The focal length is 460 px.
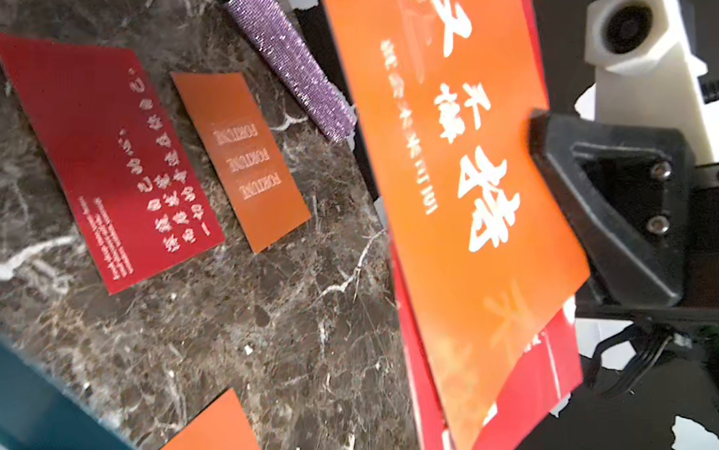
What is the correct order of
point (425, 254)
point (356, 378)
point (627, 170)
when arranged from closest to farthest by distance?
1. point (425, 254)
2. point (627, 170)
3. point (356, 378)

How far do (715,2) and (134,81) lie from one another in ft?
1.890

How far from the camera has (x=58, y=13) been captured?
0.283 m

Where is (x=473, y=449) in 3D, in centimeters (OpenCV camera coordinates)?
(2.8, 5.2, 11.2)

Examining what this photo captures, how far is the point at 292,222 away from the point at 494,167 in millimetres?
309

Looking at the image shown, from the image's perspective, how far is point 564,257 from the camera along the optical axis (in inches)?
6.06

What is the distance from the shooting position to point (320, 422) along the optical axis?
360 mm

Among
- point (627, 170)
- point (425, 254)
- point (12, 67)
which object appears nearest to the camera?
point (425, 254)

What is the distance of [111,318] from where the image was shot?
0.242 metres

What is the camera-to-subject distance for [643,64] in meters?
0.204

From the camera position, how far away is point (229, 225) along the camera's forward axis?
13.73 inches

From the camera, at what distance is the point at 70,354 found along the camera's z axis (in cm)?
21.7

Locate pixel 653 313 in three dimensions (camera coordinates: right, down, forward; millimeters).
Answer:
(110, 31, 173)

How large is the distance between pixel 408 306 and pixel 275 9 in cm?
41.5

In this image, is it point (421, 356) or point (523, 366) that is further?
point (523, 366)

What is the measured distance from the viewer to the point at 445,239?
109 millimetres

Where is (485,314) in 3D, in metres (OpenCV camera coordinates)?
(0.033, 0.022, 0.119)

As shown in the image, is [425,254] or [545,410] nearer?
[425,254]

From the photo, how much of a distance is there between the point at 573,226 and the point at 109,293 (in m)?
0.229

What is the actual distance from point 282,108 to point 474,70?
37.8 cm

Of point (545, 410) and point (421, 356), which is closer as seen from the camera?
point (421, 356)

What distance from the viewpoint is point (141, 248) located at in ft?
0.895

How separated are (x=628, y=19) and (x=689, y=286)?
11.1 centimetres
